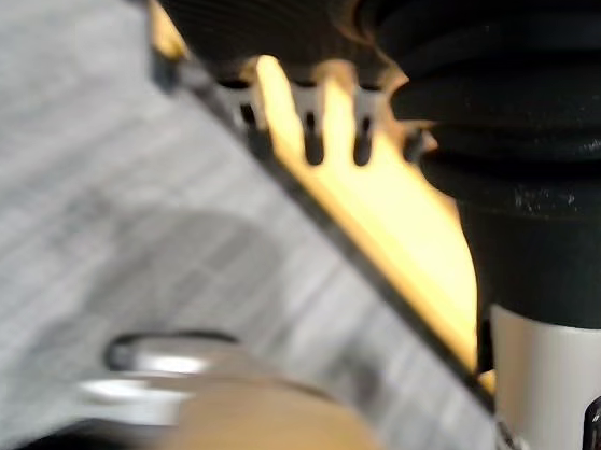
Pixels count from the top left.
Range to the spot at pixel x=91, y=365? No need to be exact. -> 0.47 meters or so.
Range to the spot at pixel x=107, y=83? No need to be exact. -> 0.58 meters or so.
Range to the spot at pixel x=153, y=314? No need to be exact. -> 0.51 meters or so.
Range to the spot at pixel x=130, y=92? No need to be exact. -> 0.58 meters or so.
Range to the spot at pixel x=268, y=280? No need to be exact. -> 0.59 meters or so.
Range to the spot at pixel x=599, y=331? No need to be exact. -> 0.08 meters or so.
